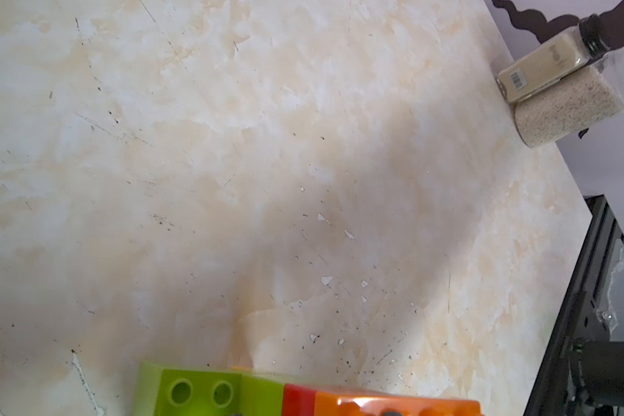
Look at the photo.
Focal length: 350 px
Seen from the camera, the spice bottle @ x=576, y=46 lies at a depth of 391 mm.
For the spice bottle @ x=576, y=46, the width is 43 mm.
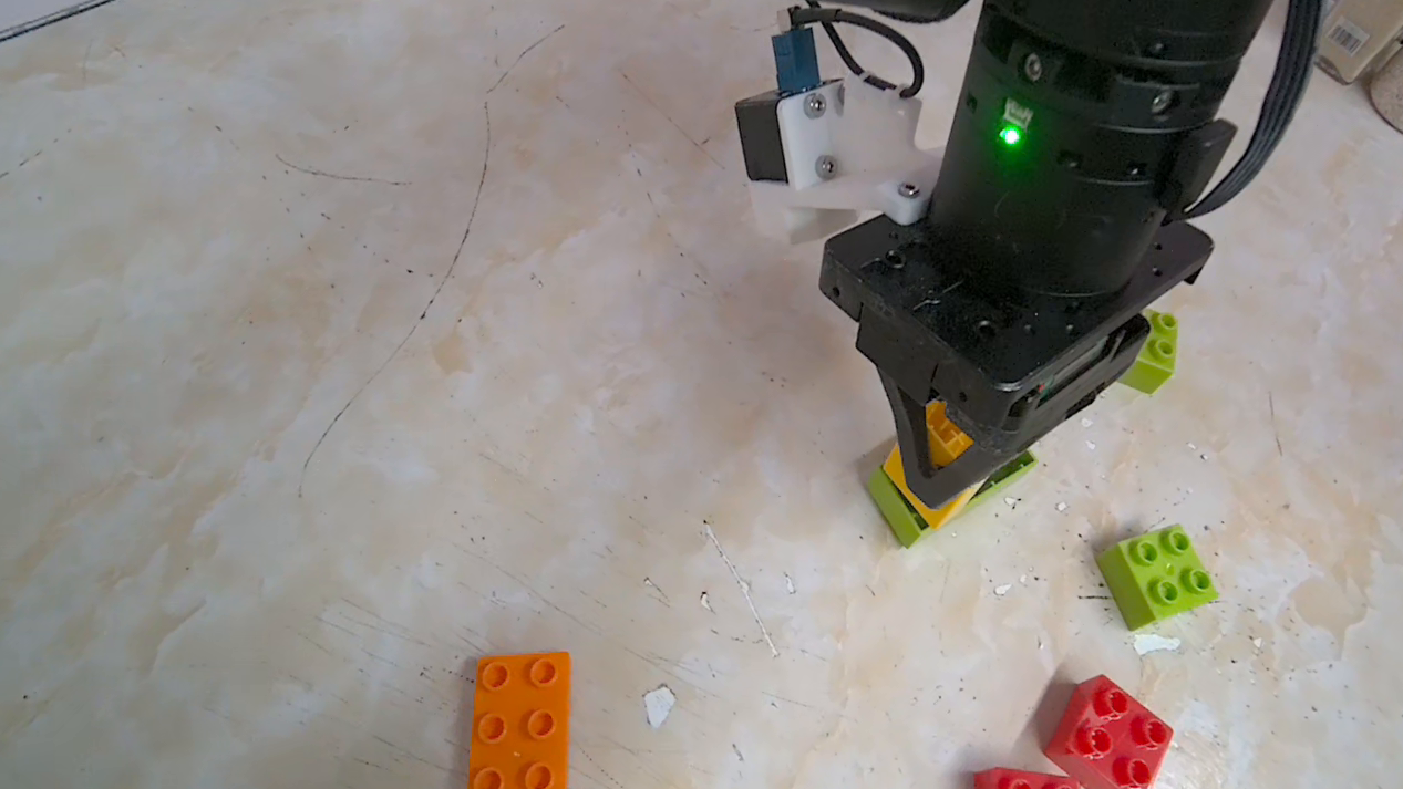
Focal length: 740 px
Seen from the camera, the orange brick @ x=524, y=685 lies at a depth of 259 mm.
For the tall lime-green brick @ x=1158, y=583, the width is 38 mm.
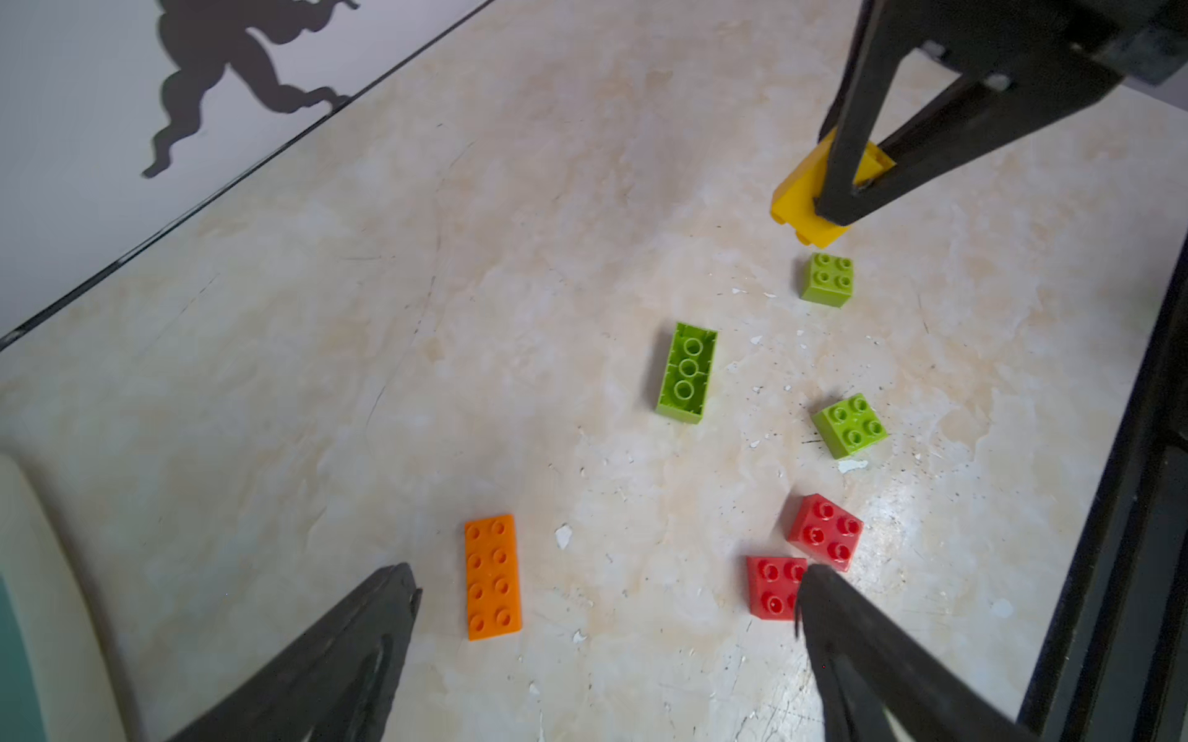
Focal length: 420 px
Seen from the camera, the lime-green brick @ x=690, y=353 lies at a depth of 311 mm.
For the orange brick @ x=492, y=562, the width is 33 mm.
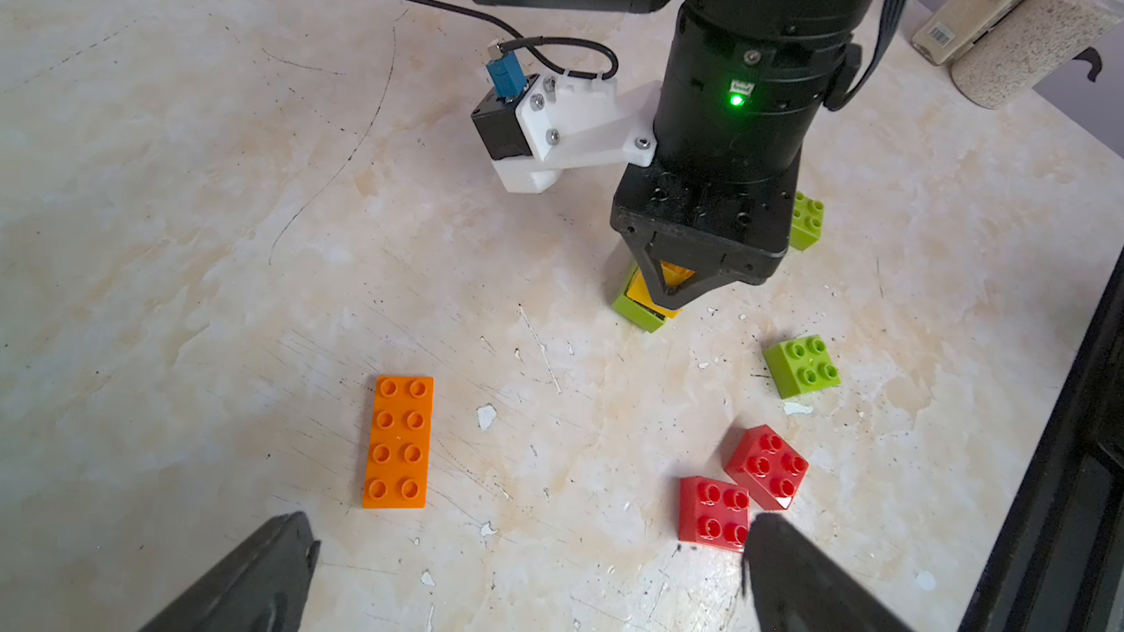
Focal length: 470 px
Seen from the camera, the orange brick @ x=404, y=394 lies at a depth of 261 mm.
